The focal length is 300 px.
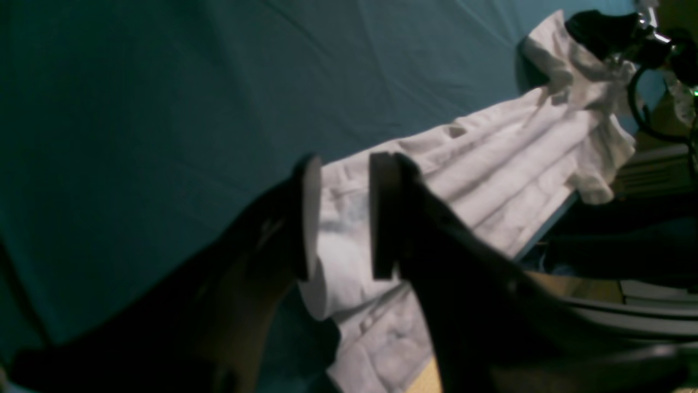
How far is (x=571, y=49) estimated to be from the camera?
45.9cm

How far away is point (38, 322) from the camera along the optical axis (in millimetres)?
143

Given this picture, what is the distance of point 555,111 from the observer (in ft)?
1.27

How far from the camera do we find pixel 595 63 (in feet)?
1.52

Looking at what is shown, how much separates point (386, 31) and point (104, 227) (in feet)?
0.90

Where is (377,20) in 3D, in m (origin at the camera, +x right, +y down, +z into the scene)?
(0.022, -0.170, 0.280)

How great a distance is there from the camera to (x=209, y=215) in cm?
18.9

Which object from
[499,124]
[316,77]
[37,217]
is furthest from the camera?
[499,124]

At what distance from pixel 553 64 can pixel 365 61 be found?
1.034 ft

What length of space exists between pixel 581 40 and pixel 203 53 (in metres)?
0.55

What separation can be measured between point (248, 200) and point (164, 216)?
49 mm

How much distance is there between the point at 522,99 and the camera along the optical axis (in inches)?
14.77

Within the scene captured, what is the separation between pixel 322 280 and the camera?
0.19m

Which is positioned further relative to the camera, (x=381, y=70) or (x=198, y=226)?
(x=381, y=70)

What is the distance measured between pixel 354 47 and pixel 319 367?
26.1cm

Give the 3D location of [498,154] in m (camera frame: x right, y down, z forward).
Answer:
(0.154, -0.049, 0.317)

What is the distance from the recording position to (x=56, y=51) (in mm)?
156

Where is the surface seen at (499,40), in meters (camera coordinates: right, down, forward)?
(0.192, -0.211, 0.390)

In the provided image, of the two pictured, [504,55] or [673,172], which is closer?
[504,55]

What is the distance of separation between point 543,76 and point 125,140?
521mm

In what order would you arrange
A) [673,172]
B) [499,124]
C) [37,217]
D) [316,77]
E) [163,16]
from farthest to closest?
[673,172] → [499,124] → [316,77] → [163,16] → [37,217]

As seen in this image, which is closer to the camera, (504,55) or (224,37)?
(224,37)

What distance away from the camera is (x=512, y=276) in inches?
2.44
